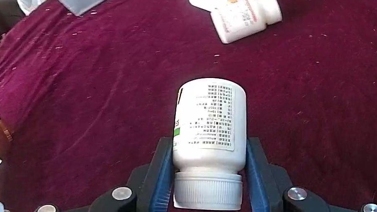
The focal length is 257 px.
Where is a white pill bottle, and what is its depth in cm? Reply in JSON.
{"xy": [210, 129], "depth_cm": 10.2}
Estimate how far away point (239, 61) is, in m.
0.233
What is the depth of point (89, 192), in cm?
21.0
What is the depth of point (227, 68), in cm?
23.4
